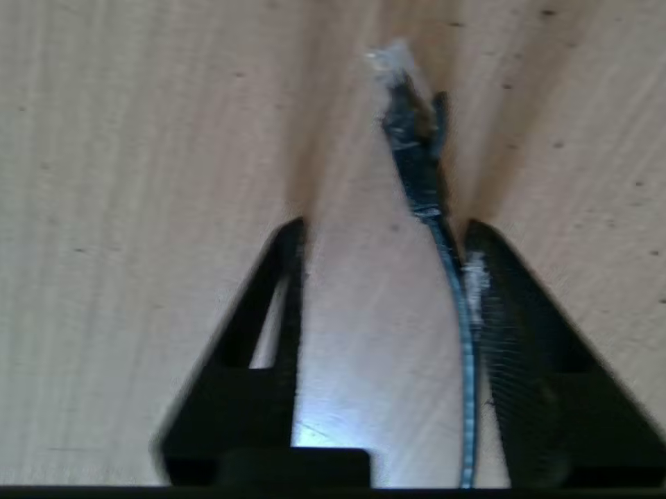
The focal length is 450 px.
### Looking at this photo, what's the depth of the plug at (405, 97)?
It's about 11.3 centimetres away.

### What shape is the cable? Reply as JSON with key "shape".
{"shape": "long and thin"}

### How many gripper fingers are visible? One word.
Two

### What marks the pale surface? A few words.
Faint streaks and small dark specks

